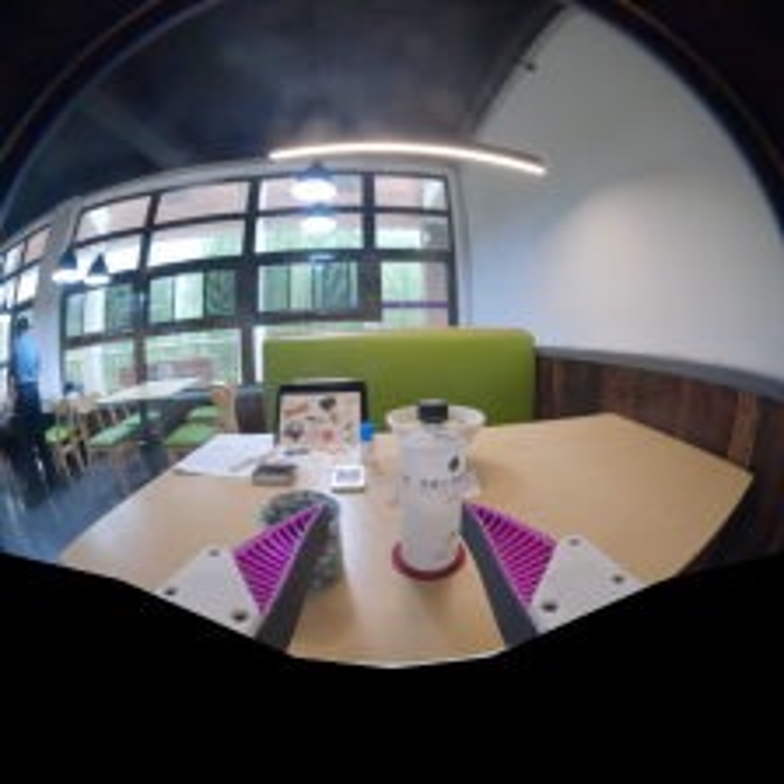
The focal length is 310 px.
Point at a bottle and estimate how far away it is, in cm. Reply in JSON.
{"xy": [432, 456], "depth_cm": 26.1}
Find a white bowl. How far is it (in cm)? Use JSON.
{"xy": [470, 425], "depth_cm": 58.6}
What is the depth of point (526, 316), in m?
1.982
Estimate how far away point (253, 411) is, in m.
2.849
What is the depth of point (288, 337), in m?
1.347
